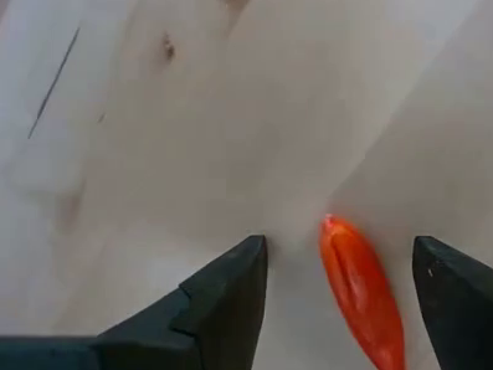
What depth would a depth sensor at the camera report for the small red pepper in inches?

4.1 in

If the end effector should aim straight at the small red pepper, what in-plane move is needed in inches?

0.2 in to the right and 0.3 in down

